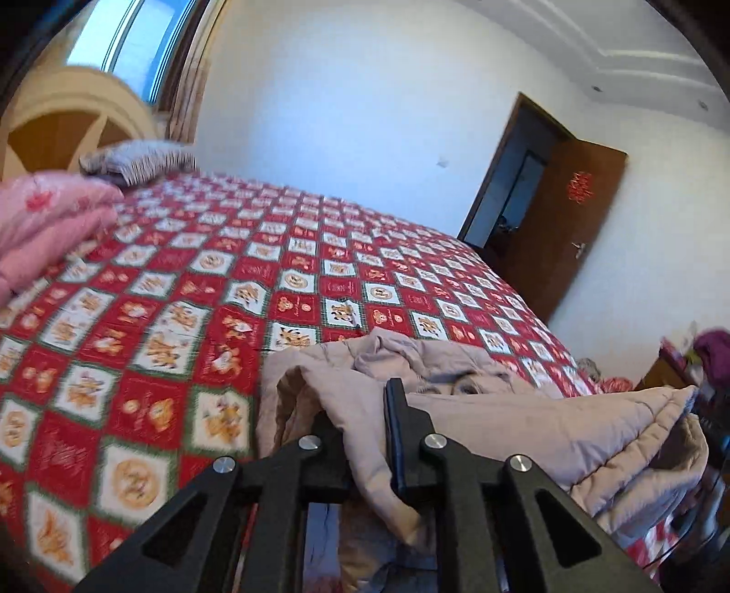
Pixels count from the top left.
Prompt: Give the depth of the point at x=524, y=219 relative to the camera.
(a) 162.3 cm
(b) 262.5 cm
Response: (b) 262.5 cm

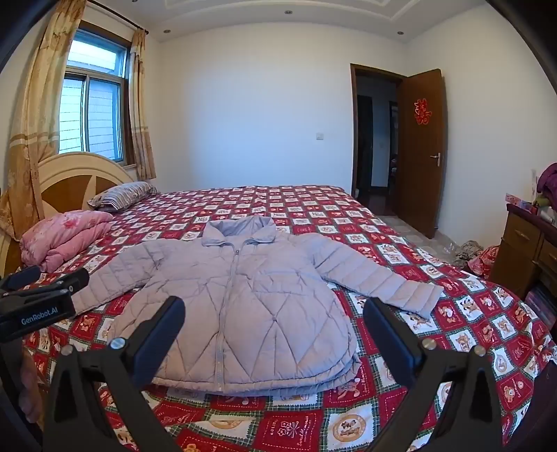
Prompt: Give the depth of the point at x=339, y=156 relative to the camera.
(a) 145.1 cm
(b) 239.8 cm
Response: (b) 239.8 cm

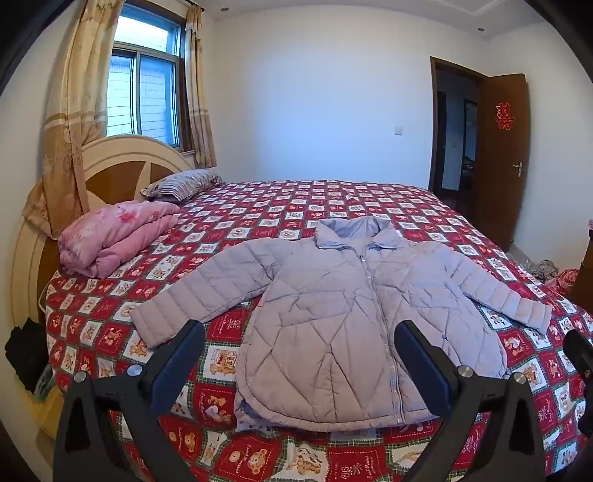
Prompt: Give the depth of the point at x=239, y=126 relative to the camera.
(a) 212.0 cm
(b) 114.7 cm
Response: (a) 212.0 cm

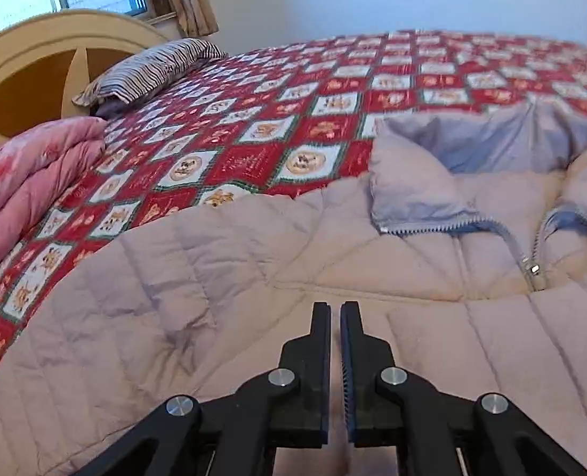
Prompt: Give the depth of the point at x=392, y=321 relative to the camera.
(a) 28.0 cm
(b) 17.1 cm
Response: (b) 17.1 cm

